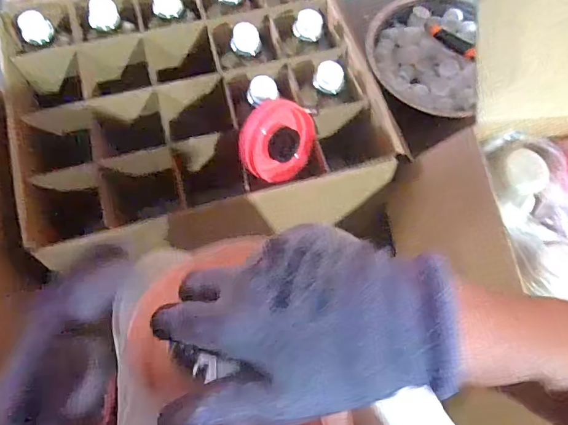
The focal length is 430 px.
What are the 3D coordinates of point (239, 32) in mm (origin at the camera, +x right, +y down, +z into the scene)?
(-81, -329, 781)

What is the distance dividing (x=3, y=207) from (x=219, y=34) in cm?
49.4

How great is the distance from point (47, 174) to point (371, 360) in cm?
69.9

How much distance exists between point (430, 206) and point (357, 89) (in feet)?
0.825

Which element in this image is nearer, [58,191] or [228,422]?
[228,422]

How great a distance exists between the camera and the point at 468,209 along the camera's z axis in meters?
0.662

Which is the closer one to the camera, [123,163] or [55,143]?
[123,163]

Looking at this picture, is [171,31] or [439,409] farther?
[171,31]

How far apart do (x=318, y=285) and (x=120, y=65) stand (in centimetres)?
80.5

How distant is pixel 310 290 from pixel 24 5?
0.913 m

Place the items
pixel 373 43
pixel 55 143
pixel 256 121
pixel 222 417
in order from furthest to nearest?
pixel 373 43 → pixel 55 143 → pixel 256 121 → pixel 222 417

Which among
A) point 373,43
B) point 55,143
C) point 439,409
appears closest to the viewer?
point 439,409

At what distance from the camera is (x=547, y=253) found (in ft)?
1.898

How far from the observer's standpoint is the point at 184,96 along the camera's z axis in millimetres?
814

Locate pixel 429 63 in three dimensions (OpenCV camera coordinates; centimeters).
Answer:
(35.6, -36.5, 104.8)

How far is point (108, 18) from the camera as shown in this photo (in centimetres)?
80.6

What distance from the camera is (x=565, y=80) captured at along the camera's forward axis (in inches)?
28.26

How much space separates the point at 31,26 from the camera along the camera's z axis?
2.581ft

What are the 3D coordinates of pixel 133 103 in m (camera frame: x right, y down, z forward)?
(-0.284, -0.205, 0.805)

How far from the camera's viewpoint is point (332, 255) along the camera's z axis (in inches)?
7.84

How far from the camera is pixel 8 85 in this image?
74.2 cm

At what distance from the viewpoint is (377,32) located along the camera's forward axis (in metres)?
1.031

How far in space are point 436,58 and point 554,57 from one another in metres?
0.358
